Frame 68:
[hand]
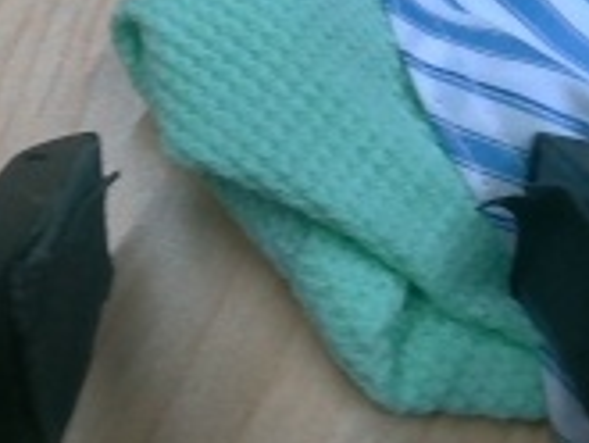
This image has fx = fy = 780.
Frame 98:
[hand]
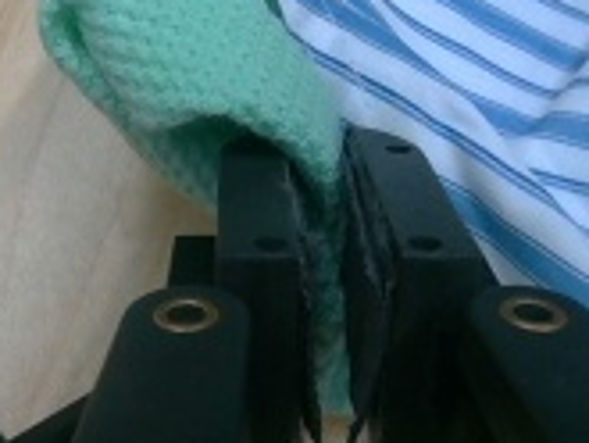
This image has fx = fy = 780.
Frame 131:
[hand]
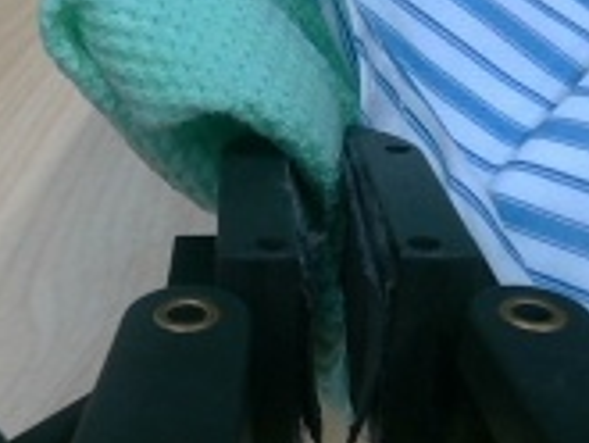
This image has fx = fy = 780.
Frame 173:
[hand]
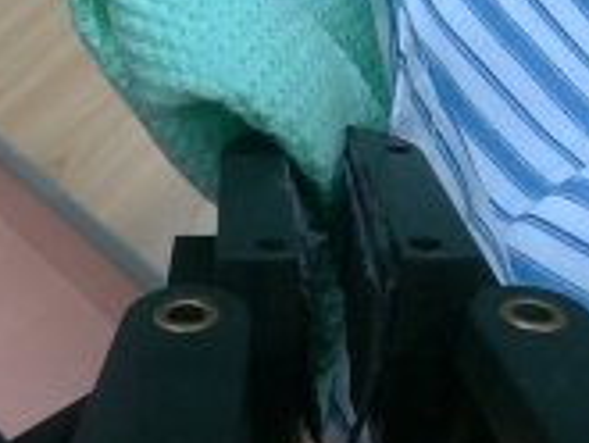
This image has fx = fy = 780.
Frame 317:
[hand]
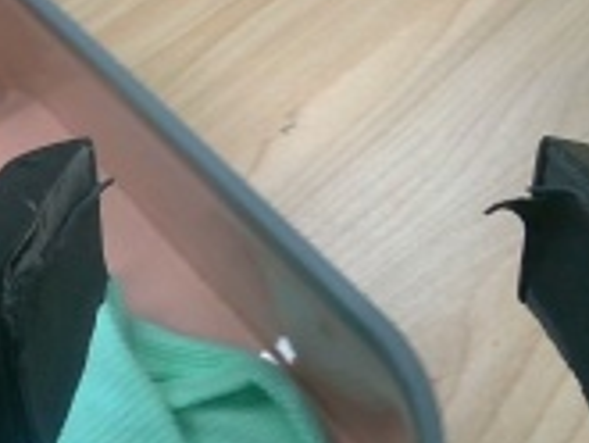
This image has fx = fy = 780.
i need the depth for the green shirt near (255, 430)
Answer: 23.1 cm.
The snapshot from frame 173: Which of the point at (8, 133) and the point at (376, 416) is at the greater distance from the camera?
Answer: The point at (8, 133).
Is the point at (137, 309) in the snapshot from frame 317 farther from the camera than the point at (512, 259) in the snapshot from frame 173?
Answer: Yes.
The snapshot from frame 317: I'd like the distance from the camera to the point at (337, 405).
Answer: 22.5 cm.
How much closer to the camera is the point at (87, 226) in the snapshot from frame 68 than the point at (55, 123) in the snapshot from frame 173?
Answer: 25.1 cm.
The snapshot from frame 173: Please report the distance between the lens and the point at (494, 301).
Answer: 7.6 cm.
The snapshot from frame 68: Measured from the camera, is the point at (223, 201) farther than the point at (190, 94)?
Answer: Yes.
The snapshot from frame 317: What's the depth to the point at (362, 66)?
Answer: 30.8 cm.
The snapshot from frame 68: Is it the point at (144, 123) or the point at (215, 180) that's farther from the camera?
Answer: The point at (144, 123).
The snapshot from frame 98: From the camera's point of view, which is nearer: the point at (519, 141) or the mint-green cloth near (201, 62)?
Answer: The mint-green cloth near (201, 62).
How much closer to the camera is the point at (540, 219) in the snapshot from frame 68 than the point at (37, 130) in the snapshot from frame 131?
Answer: 14.0 cm.
